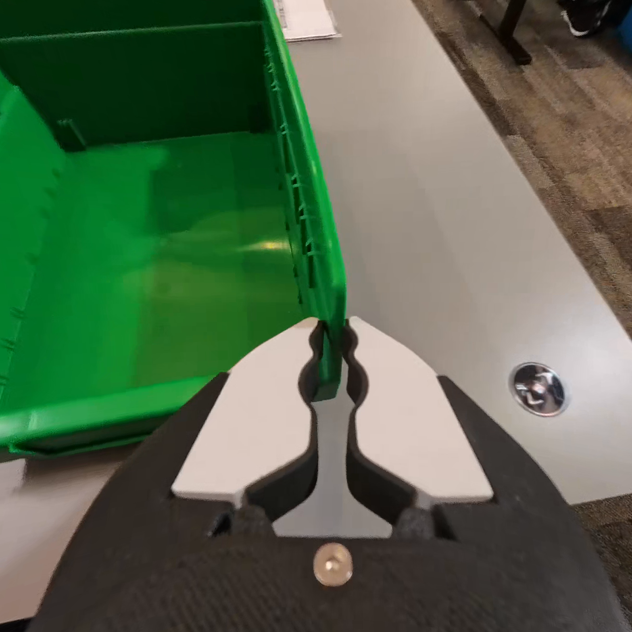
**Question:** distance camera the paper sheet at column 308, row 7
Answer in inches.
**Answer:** 18.6 inches

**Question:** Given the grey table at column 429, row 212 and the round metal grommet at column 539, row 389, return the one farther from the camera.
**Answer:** the grey table

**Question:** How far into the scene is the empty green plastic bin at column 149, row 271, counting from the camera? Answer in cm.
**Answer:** 24.6 centimetres

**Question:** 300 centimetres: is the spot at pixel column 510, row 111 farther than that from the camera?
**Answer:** no

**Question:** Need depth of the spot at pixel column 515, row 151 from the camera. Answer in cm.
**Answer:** 143.5 centimetres

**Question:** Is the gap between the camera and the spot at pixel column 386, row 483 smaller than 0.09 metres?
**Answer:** yes

